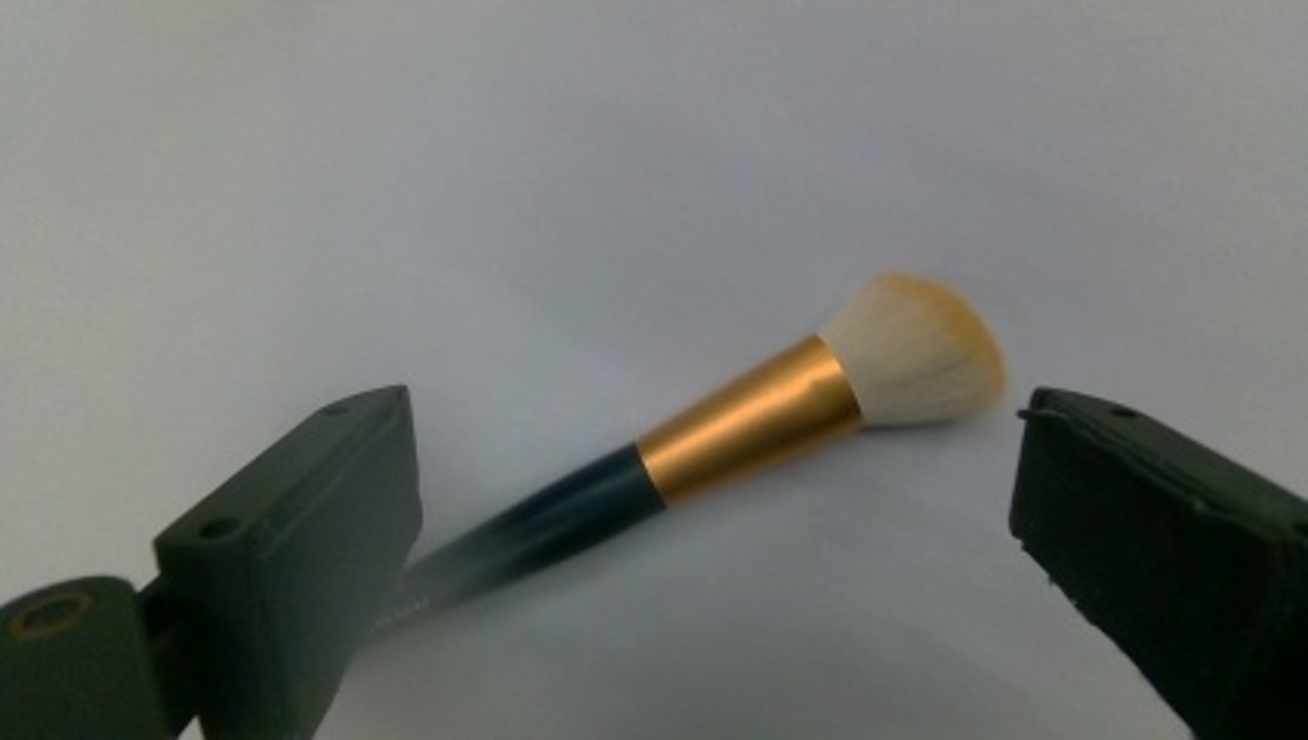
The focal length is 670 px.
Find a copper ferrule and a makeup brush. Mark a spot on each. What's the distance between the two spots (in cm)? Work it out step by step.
Copper ferrule: at (782, 408), depth ≈ 14.2 cm
Makeup brush: at (896, 365), depth ≈ 13.7 cm
Gap in the image plane ≈ 2.4 cm
Depth gap = 14.2 - 13.7 = 0.5 cm
Straight-line distance = sqrt(gap in the image plane^2 + depth gap^2) = sqrt(2.4^2 + 0.5^2) = 2.5 cm
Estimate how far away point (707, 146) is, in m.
0.168
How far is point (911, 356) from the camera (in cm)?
13.6
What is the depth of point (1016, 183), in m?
0.160
